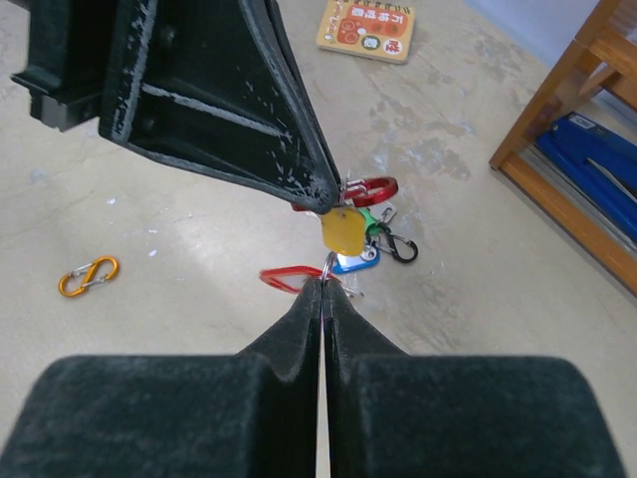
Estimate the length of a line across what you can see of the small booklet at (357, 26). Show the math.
Real size ≈ 10.6 cm
Opposite edges: (322, 20), (411, 36)
Apparent size = √((411 - 322)² + (36 - 20)²) = 90 px
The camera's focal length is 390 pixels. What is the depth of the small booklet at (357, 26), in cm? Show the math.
Distance = focal length × real size / apparent size = 390 × 10.6 / 90 = 45.9 cm
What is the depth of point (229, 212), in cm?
37.0
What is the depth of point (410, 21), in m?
0.46
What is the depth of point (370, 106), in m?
0.42
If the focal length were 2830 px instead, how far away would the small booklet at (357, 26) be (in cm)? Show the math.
Distance = focal length × real size / apparent size = 2830 × 10.6 / 90 = 333.3 cm
